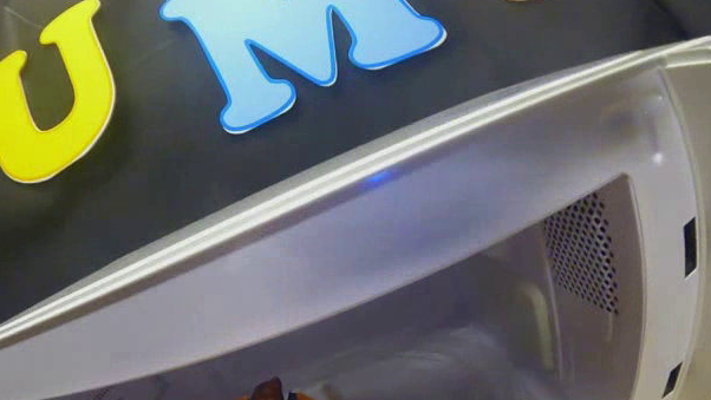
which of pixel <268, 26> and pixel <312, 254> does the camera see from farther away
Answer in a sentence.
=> I think pixel <268, 26>.
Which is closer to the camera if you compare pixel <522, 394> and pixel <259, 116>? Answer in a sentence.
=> It looks like pixel <522, 394> is nearer.
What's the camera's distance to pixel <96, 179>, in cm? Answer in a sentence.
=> That's 44.7 cm.
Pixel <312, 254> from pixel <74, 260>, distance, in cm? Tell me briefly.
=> About 52.5 cm, straight-line.
